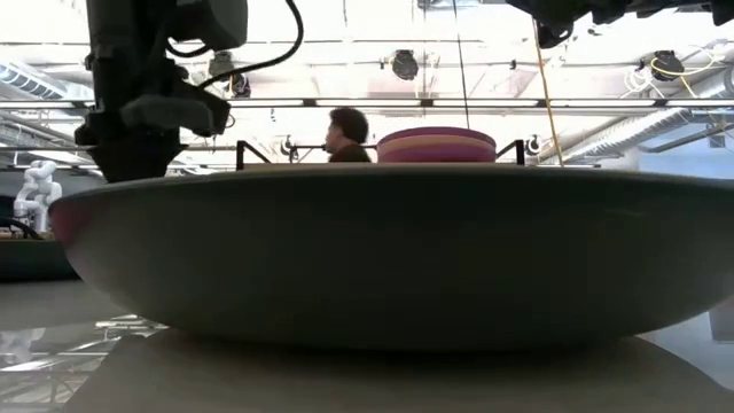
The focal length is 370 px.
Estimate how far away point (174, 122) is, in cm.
26.9
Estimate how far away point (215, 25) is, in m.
0.296
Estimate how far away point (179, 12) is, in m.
0.289
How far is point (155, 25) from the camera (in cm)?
32.0
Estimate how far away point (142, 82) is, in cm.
31.1
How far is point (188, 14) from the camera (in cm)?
28.9
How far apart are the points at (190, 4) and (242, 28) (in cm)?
4.5
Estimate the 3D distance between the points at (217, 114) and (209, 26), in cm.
8.6
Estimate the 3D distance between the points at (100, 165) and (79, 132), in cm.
4.9
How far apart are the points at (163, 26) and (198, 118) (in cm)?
8.9
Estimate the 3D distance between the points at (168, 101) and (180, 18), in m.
0.078
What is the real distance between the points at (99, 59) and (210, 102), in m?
0.089
